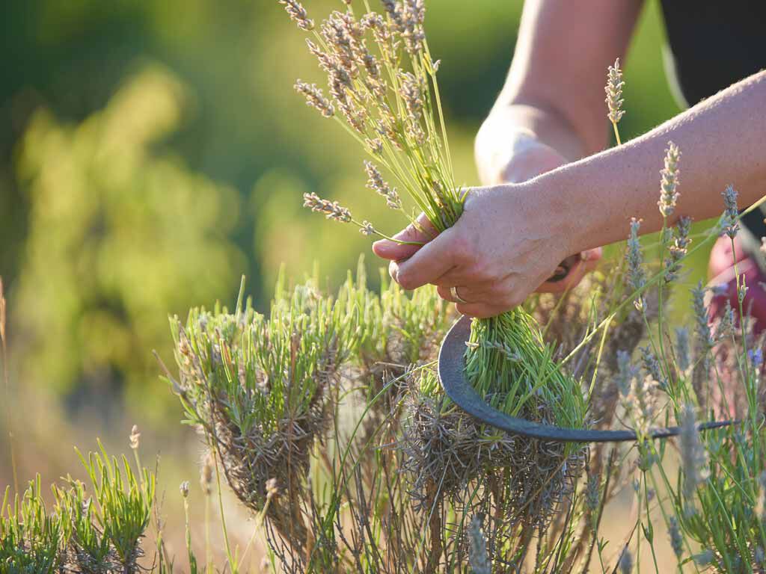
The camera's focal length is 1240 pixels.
In camera coordinates, the curved metal blade has a depth of 85.6 cm.
Looking through the camera, point (243, 391) is about 95.9 cm away.
Measured from the camera, point (299, 356) is 97.2 cm away.
The range from the camera to point (516, 461) is 91.6 cm.
Relative to the camera, point (696, 181) sits at a depth of 92.6 cm.
The distance from the curved metal blade seen at (512, 423) to point (299, 356) is 20.7 cm.
